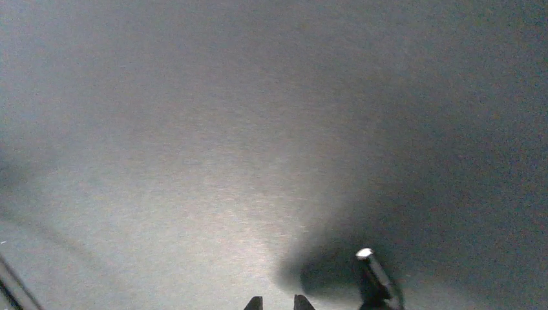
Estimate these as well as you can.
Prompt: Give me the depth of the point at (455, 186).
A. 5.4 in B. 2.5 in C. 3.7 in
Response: C. 3.7 in

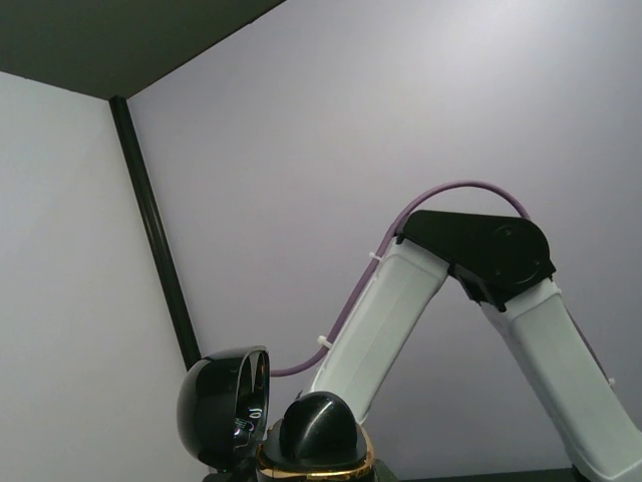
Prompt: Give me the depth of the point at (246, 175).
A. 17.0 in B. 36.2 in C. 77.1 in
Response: B. 36.2 in

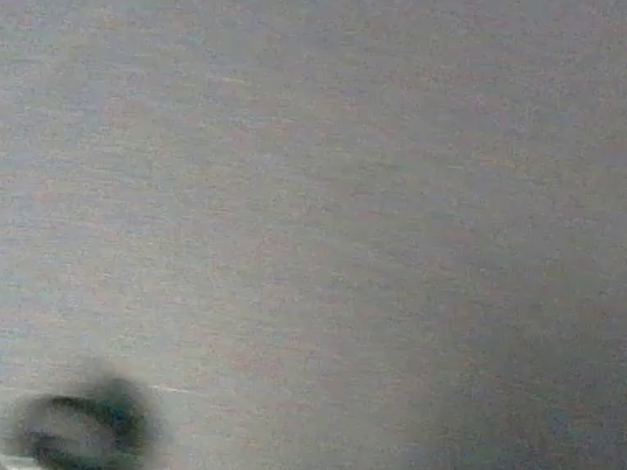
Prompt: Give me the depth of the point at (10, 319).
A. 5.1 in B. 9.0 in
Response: A. 5.1 in

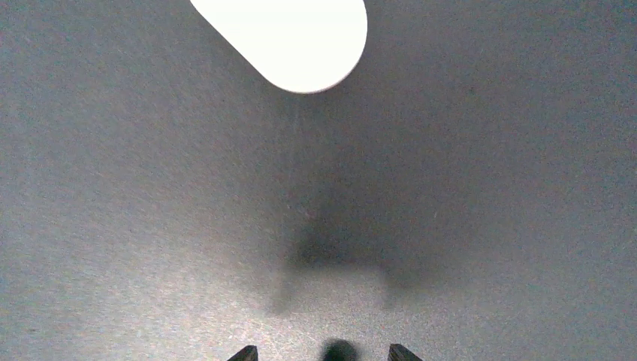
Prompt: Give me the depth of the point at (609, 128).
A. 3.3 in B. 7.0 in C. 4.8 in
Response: C. 4.8 in

